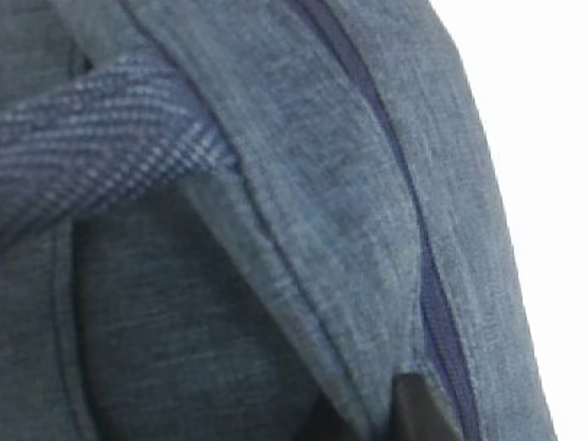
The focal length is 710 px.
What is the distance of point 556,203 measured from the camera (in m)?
0.490

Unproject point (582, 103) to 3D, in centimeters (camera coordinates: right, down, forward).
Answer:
(21.8, -8.9, 52.7)

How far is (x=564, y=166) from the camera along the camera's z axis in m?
0.502

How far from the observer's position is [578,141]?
0.515m

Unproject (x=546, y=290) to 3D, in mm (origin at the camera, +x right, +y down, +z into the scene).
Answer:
(170, 47, 468)

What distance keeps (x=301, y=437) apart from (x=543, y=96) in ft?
1.531

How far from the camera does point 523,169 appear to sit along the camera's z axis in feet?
1.587

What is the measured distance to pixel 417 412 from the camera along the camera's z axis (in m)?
0.101

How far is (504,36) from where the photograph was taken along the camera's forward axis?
0.505 meters

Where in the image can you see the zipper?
(437, 332)

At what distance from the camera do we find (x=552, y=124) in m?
0.507

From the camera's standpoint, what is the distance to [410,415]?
100 millimetres

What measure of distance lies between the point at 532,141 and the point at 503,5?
0.103m
